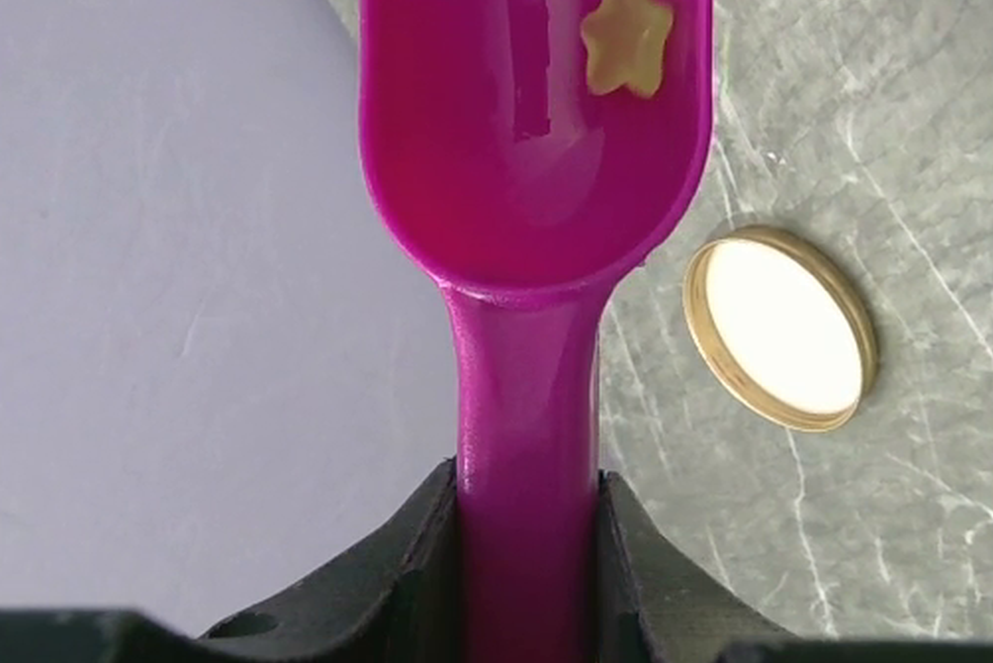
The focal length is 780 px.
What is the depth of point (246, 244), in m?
0.47
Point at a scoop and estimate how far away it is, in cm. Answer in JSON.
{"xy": [529, 187], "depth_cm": 11.1}
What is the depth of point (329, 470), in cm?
48.3
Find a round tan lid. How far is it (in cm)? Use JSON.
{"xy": [780, 321], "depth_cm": 29.9}
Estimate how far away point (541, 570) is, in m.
0.12
